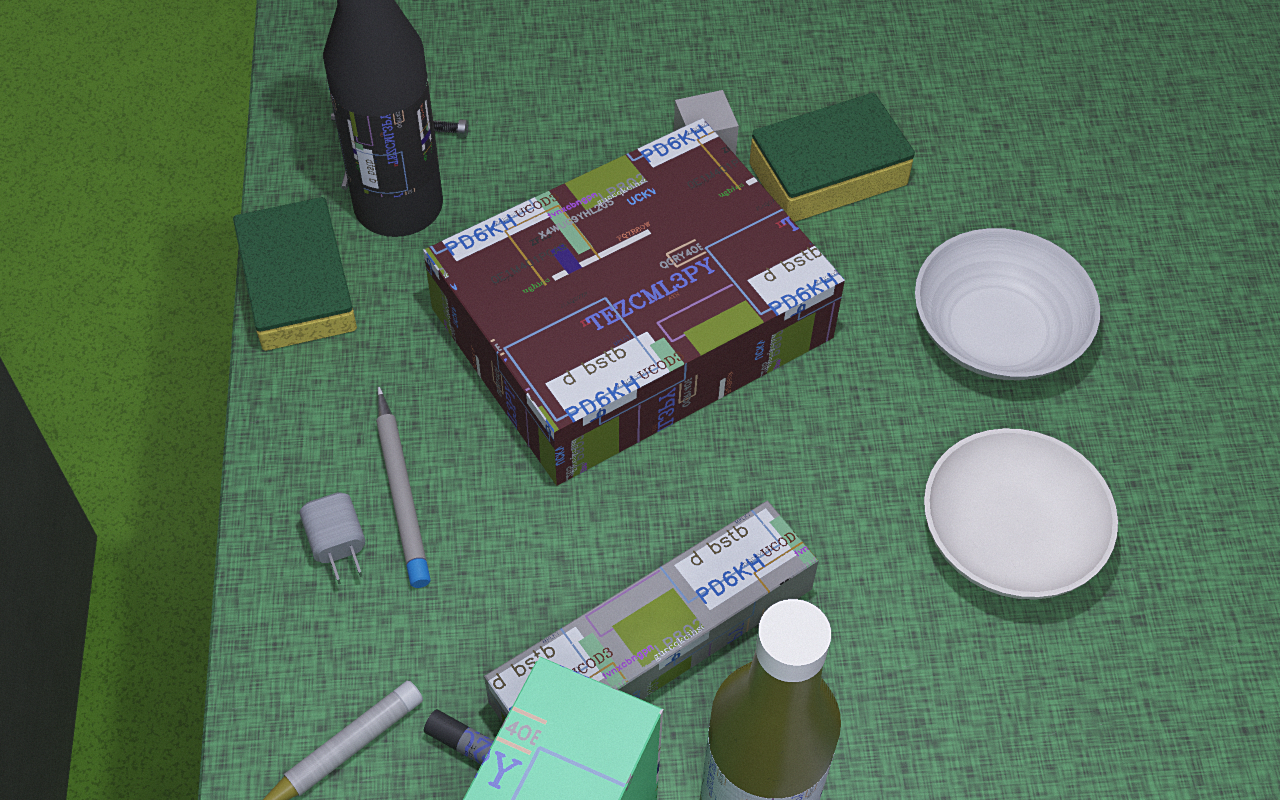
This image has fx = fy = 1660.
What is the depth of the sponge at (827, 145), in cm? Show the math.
True size ≈ 6.7 cm
Opposite edges: (816, 110), (847, 203)
Size in pixels = √((847 - 816)² + (203 - 110)²) = 98 px
Depth = focal length × true size / size in pixels = 1660 × 6.7 / 98 = 113.5 cm
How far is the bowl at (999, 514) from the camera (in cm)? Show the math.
True size ≈ 10.9 cm
Opposite edges: (925, 514), (1116, 514)
Size in pixels = 1116 - 925 = 191 px
Depth = focal length × true size / size in pixels = 1660 × 10.9 / 191 = 94.7 cm
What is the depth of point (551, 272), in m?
1.00
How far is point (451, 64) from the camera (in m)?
1.18
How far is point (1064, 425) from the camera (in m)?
1.02
